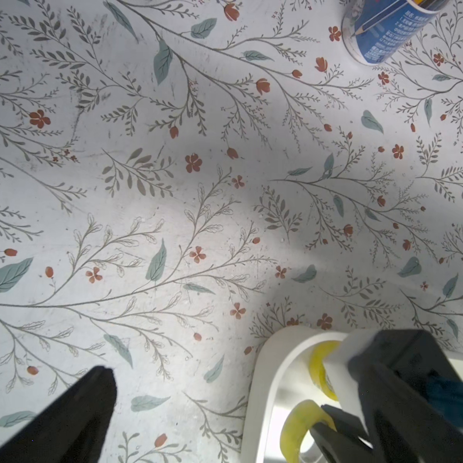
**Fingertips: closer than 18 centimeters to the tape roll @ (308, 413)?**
yes

